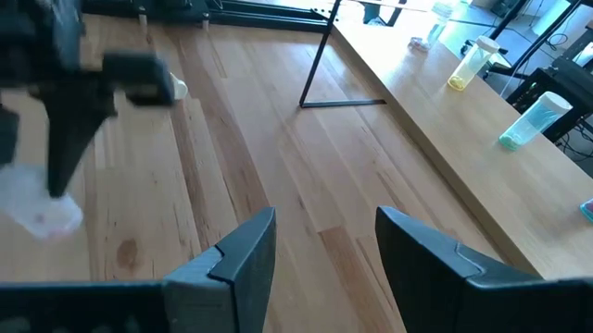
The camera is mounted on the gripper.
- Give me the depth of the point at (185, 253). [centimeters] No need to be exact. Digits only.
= 30
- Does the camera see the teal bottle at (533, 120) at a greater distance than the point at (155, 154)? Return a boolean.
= false
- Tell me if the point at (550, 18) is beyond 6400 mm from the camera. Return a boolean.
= false
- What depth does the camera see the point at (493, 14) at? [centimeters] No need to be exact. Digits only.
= 388
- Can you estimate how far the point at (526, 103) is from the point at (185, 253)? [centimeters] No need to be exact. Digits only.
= 306
